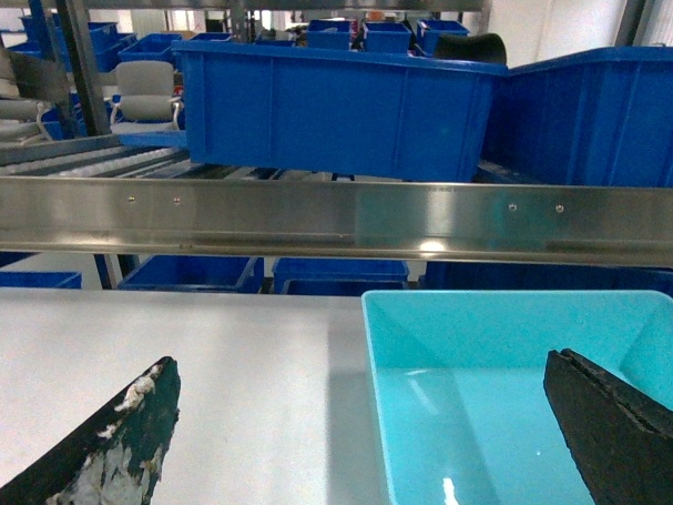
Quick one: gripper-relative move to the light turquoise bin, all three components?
The light turquoise bin is 0.129 m right, 0.282 m down and 0.189 m forward.
